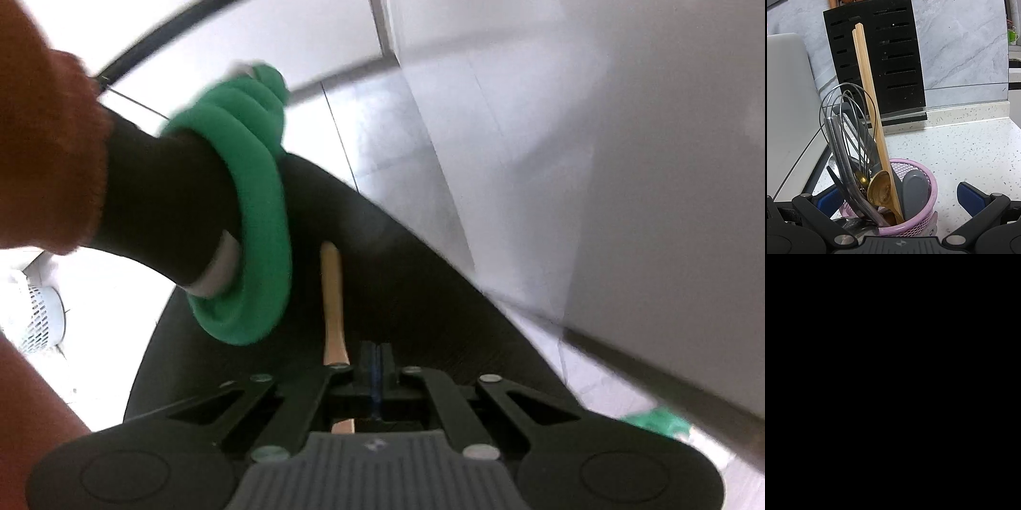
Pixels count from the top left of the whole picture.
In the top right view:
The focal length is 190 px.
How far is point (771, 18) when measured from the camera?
314 millimetres

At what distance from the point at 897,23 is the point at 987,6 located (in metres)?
0.20

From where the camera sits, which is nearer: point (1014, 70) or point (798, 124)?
point (798, 124)

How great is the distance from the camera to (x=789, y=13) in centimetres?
31.4

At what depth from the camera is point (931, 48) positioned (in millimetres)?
352

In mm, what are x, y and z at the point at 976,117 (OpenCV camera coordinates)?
(185, -24, 401)

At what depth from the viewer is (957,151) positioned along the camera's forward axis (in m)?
0.33

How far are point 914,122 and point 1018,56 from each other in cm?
143.0

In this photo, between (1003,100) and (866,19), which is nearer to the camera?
(866,19)

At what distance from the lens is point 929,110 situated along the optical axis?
407 mm

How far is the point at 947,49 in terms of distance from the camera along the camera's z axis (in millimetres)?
352

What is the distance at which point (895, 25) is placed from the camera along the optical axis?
0.29 meters

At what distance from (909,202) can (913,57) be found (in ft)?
0.83

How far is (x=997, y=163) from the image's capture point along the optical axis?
27.7 cm

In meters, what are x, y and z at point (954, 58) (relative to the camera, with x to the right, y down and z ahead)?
(0.124, -0.142, 0.359)

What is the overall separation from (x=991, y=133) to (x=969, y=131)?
4.7 cm

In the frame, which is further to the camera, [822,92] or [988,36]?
[822,92]

